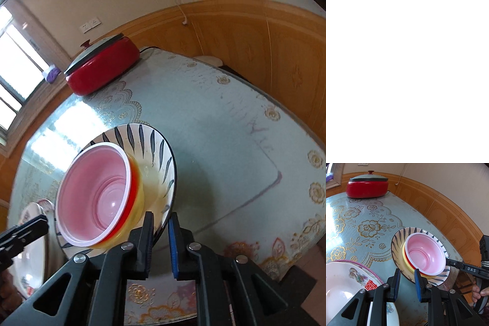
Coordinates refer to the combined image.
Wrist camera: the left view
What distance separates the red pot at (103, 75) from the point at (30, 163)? about 19.5 in
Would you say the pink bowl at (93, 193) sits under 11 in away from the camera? yes
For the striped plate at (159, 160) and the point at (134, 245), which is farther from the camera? the striped plate at (159, 160)
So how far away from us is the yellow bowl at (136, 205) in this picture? about 5.0 in
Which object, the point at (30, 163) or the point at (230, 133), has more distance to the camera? the point at (30, 163)
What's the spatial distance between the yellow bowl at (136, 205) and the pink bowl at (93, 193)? about 3.4 in
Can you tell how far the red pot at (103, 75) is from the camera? about 17.8 in
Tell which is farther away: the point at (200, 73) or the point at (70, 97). the point at (70, 97)
